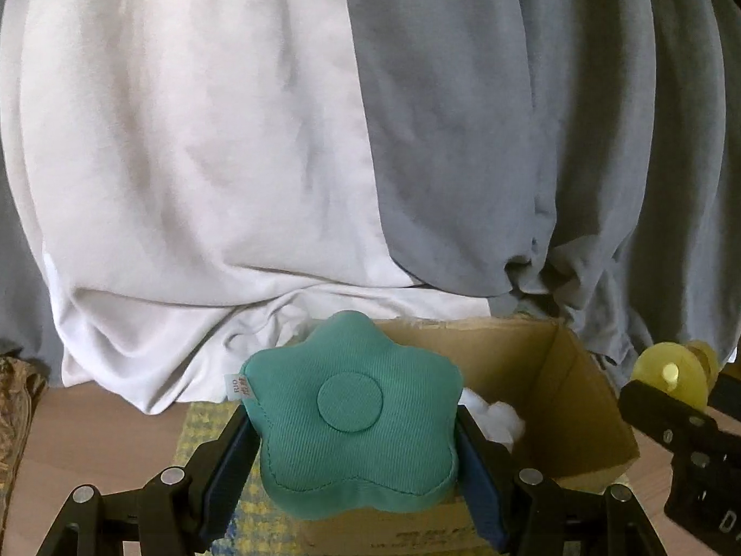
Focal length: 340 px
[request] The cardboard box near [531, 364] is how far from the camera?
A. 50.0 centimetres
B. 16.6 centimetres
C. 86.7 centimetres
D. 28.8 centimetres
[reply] D. 28.8 centimetres
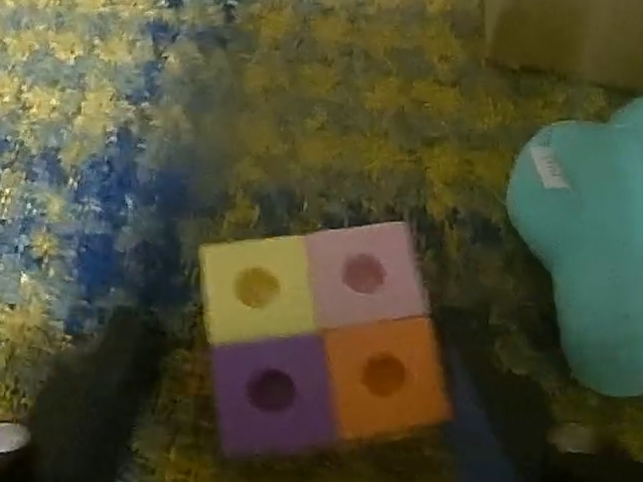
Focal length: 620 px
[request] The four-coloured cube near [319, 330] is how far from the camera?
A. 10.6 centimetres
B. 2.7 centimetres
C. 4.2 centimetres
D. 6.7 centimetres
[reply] A. 10.6 centimetres
